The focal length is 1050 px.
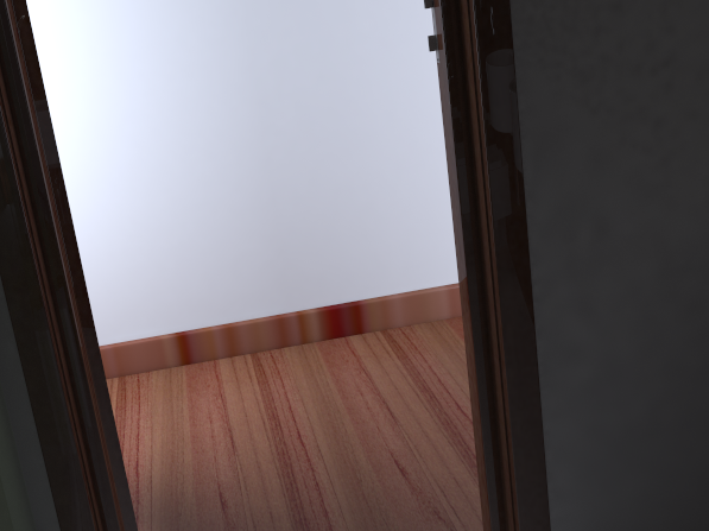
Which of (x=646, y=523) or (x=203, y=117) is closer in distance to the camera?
(x=646, y=523)

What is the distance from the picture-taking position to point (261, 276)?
3.37 metres

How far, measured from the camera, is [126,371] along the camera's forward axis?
335cm

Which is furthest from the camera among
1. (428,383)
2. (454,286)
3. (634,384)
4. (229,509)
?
(454,286)

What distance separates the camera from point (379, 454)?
103 inches

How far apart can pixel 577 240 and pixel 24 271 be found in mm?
919

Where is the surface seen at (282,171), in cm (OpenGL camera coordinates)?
(-23, 29, -330)

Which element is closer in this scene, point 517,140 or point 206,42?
point 517,140

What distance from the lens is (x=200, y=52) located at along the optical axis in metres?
3.16

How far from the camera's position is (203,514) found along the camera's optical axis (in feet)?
7.92

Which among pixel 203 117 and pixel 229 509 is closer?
pixel 229 509

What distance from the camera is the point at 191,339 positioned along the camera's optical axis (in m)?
3.36

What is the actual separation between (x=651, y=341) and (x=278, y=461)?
1.09 meters

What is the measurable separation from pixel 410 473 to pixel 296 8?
4.82 ft

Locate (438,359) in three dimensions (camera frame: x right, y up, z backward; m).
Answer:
(0.25, -0.28, -3.17)

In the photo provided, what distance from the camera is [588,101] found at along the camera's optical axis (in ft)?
5.76

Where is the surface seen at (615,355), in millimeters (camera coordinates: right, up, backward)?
(457, -159, -1884)

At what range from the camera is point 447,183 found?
11.2ft

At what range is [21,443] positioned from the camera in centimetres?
173

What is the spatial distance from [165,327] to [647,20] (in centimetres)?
203

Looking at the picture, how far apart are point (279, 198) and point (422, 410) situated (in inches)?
34.6

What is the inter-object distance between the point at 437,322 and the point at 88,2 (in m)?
1.48

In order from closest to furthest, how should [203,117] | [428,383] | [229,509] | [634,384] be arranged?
[634,384]
[229,509]
[428,383]
[203,117]
